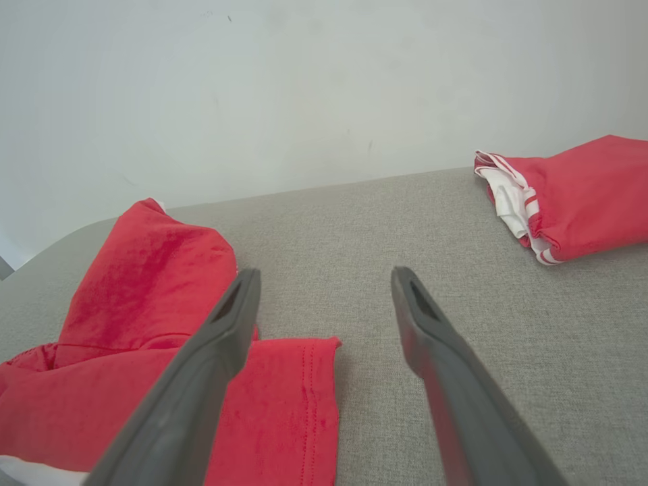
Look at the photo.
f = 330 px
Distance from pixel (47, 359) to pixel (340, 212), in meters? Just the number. 0.275
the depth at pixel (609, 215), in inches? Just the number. 8.2
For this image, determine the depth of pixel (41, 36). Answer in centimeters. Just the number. 58.8
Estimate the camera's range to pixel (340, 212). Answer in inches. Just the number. 14.1
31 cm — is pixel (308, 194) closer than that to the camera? No.
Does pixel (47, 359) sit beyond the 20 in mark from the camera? No.
